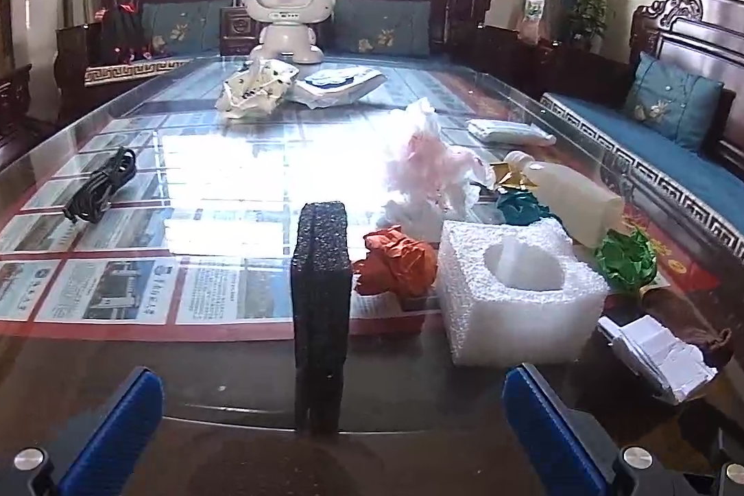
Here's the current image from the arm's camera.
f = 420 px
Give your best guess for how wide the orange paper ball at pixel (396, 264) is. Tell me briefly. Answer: Approximately 1.8 inches.
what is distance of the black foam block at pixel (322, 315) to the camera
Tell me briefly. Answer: Around 7.6 inches.
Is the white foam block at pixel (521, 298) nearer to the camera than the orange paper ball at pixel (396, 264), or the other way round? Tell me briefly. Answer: The white foam block, by the look of it.
